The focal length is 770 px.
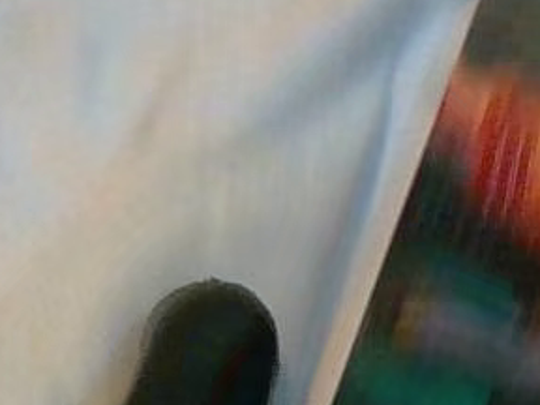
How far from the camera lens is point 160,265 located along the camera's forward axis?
121 millimetres

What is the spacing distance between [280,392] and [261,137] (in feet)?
0.170

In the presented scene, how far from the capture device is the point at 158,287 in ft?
0.385

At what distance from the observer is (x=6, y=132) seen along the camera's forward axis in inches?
6.17

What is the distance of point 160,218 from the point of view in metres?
0.130

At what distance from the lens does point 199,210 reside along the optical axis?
0.428ft

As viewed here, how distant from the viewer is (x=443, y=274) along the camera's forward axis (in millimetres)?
119

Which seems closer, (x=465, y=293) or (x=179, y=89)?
(x=465, y=293)

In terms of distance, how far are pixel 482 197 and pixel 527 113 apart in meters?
0.028

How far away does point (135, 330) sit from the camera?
0.362 ft

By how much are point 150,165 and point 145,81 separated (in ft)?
0.085

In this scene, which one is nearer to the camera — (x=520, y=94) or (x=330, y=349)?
(x=330, y=349)

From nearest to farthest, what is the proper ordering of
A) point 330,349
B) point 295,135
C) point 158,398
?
point 158,398 → point 330,349 → point 295,135

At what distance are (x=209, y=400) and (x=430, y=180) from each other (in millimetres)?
73

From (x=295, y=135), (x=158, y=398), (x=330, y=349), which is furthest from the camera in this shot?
(x=295, y=135)

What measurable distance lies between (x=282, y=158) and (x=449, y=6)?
0.220ft

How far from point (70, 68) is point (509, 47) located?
92 millimetres

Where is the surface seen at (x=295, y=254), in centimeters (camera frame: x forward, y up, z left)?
(12.2, -0.8, -0.4)

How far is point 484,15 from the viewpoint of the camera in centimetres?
17.6

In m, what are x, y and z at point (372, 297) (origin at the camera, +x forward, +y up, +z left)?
(0.117, -0.015, -0.016)

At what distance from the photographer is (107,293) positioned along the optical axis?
117 mm

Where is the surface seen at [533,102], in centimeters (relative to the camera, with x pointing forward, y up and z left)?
(15.1, 2.0, -5.3)

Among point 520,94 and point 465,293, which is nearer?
point 465,293
